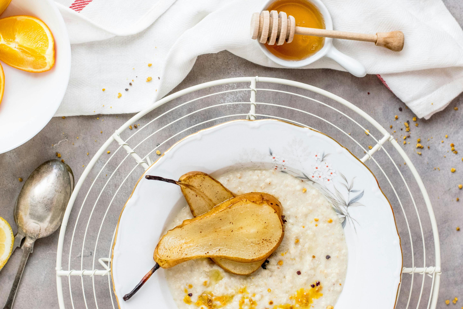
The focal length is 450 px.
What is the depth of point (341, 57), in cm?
37.9
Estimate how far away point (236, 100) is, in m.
0.414
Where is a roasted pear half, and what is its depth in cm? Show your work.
Position in the image: (204, 202)
Opposite edges: (187, 173), (249, 273)
Size in pixels = √((249 − 187)² + (273 − 173)²) = 118 px
True size ≈ 9.0 cm
Depth = focal length × true size ÷ size in pixels = 450 × 9.0 ÷ 118 = 34.3 cm
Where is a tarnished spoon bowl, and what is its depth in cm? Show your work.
Position in the image: (44, 198)
Opposite edges: (27, 234), (60, 161)
Size in pixels = √((60 − 27)² + (234 − 161)²) = 80 px
True size ≈ 7.1 cm
Depth = focal length × true size ÷ size in pixels = 450 × 7.1 ÷ 80 = 39.9 cm
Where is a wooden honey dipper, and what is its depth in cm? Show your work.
Position in the image: (288, 28)
Opposite edges: (251, 24), (402, 41)
Size in pixels = √((402 − 251)² + (41 − 24)²) = 152 px
True size ≈ 12.4 cm
Depth = focal length × true size ÷ size in pixels = 450 × 12.4 ÷ 152 = 36.7 cm
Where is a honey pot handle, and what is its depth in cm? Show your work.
Position in the image: (347, 62)
Opposite edges: (328, 50), (365, 74)
Size in pixels = √((365 − 328)² + (74 − 50)²) = 44 px
True size ≈ 3.8 cm
Depth = focal length × true size ÷ size in pixels = 450 × 3.8 ÷ 44 = 38.9 cm
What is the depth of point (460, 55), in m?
0.378
